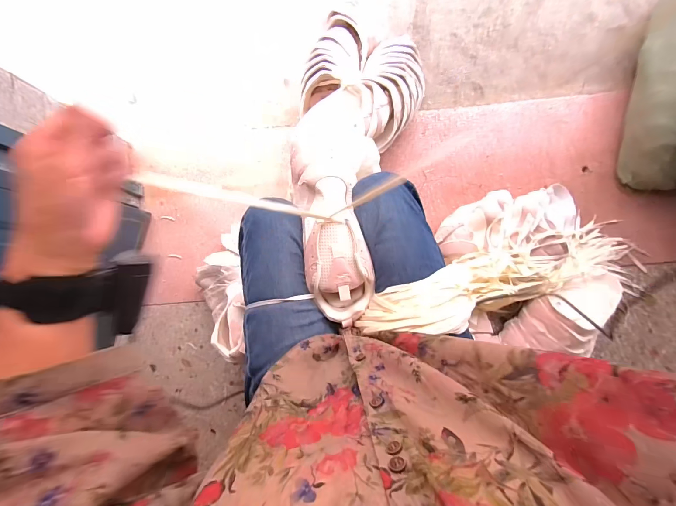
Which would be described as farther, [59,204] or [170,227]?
[170,227]

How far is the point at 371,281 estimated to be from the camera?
48.3cm

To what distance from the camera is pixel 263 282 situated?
0.460 metres

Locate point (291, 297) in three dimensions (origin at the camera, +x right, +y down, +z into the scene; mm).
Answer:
(-68, 65, 464)

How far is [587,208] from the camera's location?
917 mm

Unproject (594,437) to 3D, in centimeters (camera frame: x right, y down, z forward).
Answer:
(16.1, 11.6, 20.0)

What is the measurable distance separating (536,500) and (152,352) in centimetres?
101.0

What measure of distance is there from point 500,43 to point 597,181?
496 mm

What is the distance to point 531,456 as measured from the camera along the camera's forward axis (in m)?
0.197

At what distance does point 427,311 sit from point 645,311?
90.3cm

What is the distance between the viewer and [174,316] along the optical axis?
3.030 ft

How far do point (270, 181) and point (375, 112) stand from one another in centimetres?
37.1

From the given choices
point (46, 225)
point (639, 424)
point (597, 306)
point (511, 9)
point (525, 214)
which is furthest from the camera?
point (511, 9)

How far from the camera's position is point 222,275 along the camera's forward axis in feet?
2.653

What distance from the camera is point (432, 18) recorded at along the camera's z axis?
101.3 centimetres

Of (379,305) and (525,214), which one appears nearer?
(379,305)

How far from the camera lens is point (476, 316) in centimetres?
79.7

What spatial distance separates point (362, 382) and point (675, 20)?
1179 millimetres

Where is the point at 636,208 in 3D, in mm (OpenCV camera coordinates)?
(853, -127, 907)

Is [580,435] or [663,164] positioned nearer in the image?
[580,435]

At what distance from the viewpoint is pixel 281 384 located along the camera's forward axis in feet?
1.226

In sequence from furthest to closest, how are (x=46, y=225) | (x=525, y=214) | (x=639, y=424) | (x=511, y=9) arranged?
(x=511, y=9) > (x=525, y=214) > (x=46, y=225) > (x=639, y=424)

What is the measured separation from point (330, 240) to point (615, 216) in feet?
3.045
